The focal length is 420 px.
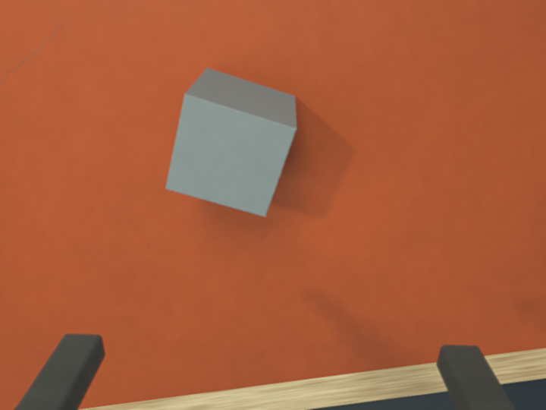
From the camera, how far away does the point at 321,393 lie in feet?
1.011

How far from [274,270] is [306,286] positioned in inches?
0.93

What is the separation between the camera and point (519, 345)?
10.87 inches

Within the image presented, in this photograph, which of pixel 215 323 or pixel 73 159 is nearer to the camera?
pixel 73 159

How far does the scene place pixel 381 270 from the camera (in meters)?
0.250

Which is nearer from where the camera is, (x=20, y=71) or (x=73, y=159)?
(x=20, y=71)

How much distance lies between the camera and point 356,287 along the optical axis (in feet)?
0.843

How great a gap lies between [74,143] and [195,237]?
8.2 cm

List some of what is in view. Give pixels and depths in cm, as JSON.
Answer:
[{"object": "block", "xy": [232, 142], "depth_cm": 16.1}]

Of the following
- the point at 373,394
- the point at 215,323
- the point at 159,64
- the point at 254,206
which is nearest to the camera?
the point at 254,206

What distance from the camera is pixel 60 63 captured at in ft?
0.646

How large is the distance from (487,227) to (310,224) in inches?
3.89

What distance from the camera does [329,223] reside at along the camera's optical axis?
0.771 ft

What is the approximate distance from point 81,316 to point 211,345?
8.9 centimetres

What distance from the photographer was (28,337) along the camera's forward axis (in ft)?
0.945

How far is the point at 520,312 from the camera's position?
262mm

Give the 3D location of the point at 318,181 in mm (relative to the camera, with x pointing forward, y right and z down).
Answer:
(222, 25, -13)

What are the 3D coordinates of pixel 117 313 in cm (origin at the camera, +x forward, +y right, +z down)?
(27.4, -10.2, 7.1)
